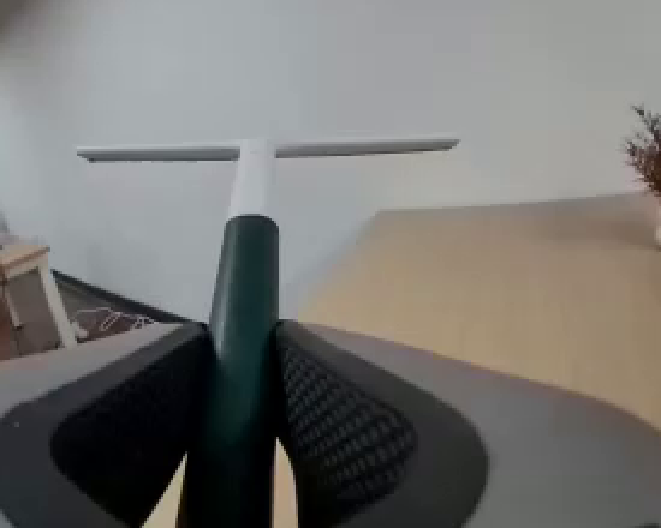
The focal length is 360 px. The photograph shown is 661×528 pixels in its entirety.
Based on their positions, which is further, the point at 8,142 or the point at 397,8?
the point at 8,142

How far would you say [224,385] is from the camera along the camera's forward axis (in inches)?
4.36

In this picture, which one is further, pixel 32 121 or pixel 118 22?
pixel 32 121

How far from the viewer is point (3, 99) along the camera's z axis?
1.890 metres

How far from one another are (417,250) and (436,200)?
0.940 ft

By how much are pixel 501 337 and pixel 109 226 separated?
2.033 metres

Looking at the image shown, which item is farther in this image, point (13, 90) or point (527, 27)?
point (13, 90)

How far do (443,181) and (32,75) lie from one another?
246.5cm

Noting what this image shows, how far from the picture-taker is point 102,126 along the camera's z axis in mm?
1514

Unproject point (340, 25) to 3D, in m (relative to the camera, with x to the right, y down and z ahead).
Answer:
(0.056, -0.673, 0.901)

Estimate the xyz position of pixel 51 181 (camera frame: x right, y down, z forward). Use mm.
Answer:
(-1887, -444, 1992)

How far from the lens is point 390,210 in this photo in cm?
112.0

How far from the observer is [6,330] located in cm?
203.2

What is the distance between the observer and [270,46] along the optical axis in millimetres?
1007

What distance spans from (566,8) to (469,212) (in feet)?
1.863

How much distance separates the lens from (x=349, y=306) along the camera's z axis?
27.89 inches

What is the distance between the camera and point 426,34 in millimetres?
844
